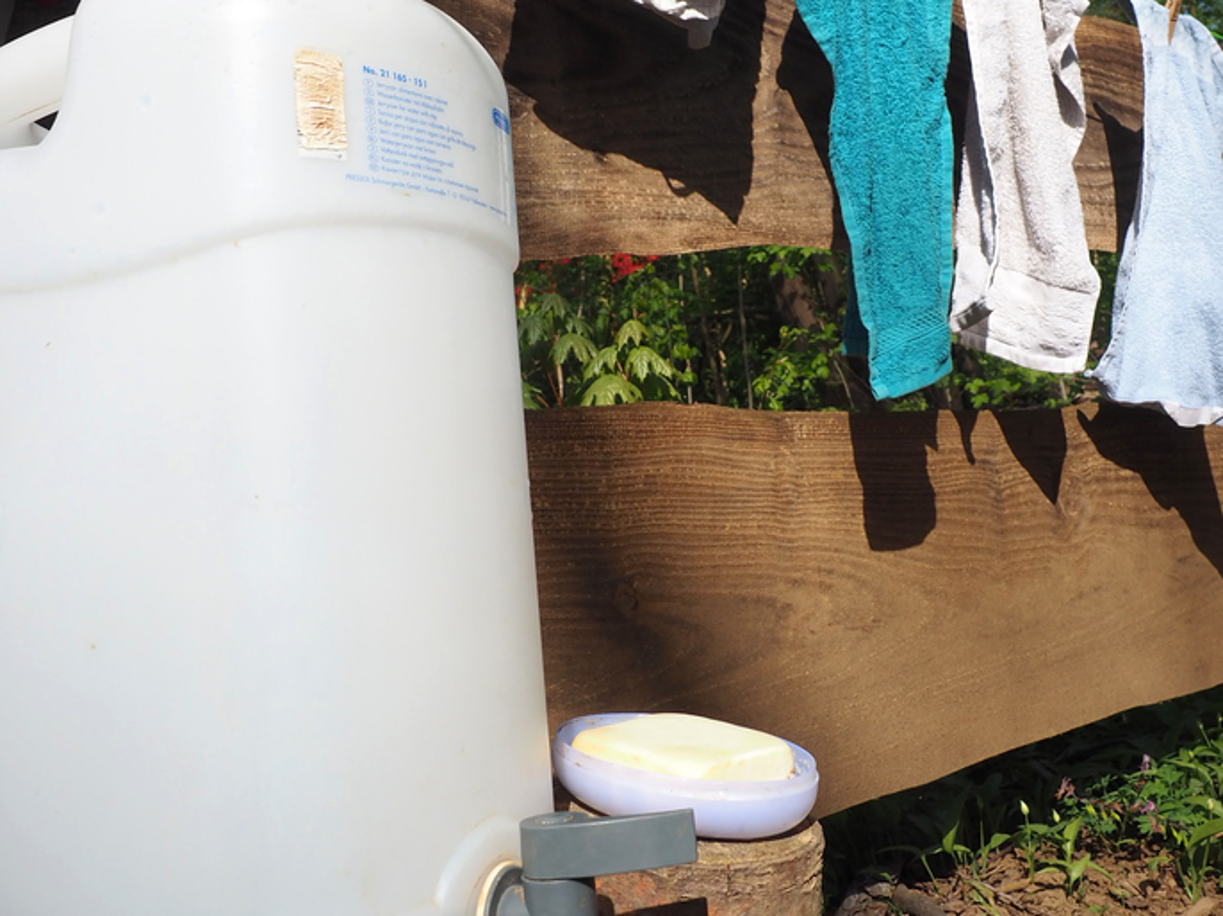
In real life, the soap dish at (683, 793) is about 11.0 centimetres long.
In real life, the yellow soap bar at (689, 747) is about 9.5 centimetres long.
Looking at the hanging laundry at (1022, 155) and the soap dish at (683, 793), what sits nearer the lens is the soap dish.
Measured from the camera, the farther of the yellow soap bar at (689, 747) and the light blue towel at (1190, 245) is the light blue towel.
The 3D distance between the soap dish at (683, 793) and the hanging laundry at (1022, 155) comes to 50.5 centimetres.
A straight line from the light blue towel at (1190, 245) to the yellow soap bar at (689, 747) would be 59.6 centimetres long.
